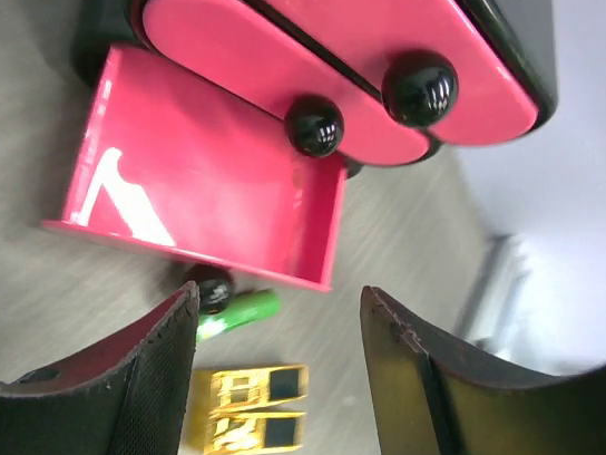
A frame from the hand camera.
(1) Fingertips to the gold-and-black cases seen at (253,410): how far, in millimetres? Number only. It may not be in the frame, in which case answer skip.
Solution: 152
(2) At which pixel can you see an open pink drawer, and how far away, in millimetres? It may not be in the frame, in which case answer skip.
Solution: (225,182), 290 mm
